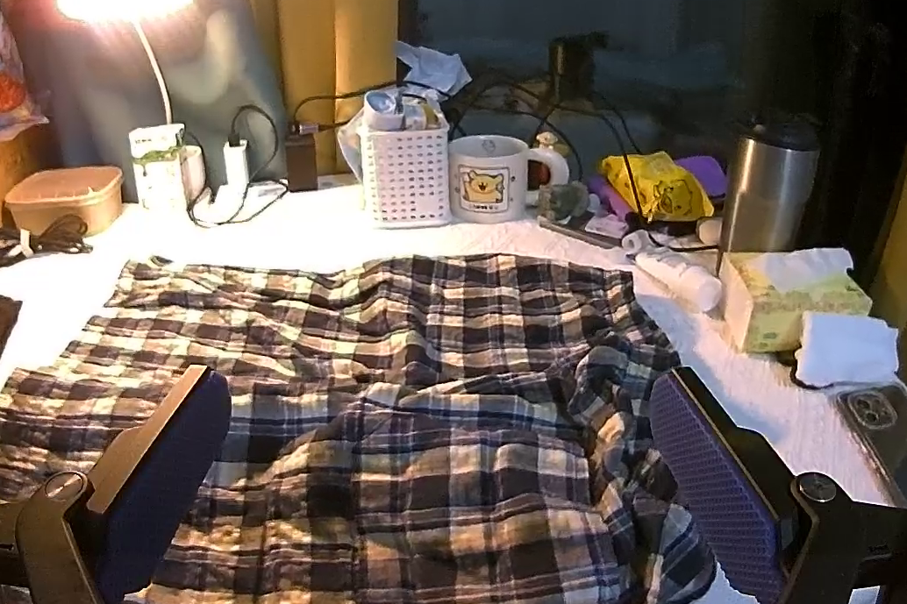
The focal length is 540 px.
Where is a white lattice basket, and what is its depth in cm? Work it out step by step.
Location: (403, 166)
Opposite edges: (404, 130), (408, 226)
Apparent size = √((408 − 404)² + (226 − 130)²) = 96 px
Physical size ≈ 10.9 cm
Distance from the camera = focal length × physical size ÷ apparent size = 540 × 10.9 ÷ 96 = 61.3 cm
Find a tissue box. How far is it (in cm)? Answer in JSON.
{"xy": [760, 312], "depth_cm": 35.9}
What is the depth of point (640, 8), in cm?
74.3
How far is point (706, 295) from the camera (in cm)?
42.6
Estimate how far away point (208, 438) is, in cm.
9.2
